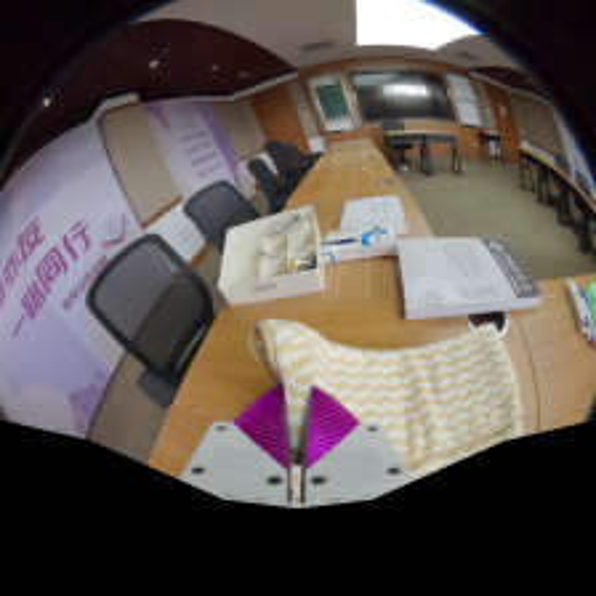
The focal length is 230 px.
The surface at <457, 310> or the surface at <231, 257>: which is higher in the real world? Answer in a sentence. It's the surface at <231, 257>.
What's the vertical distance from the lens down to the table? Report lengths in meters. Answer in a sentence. The camera is at 0.288 meters.
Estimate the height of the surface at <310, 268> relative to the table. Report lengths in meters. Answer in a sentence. Its height is 0.041 meters.
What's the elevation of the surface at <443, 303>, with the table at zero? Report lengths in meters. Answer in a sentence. Its height is 0.028 meters.
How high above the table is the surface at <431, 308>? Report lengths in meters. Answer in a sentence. Its height is 0.024 meters.
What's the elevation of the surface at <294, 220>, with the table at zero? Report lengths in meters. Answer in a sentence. It's 0.101 meters up.
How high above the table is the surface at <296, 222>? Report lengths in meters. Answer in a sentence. Its height is 0.098 meters.
